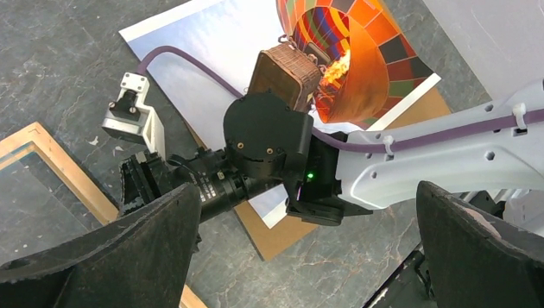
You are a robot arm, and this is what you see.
Which sits further from the lens, the surface at (518, 40) or the surface at (480, 304)? Answer: surface at (518, 40)
What's the distance to the surface at (408, 278) from the camera position? Use meters. No need to be exact. Leave out the unit. Answer: 0.50
the depth at the surface at (534, 254)? Use meters. No need to be exact. Leave out the unit. Answer: 0.07
Which is the more distant of the surface at (211, 213) and the surface at (15, 34)? Answer: surface at (15, 34)
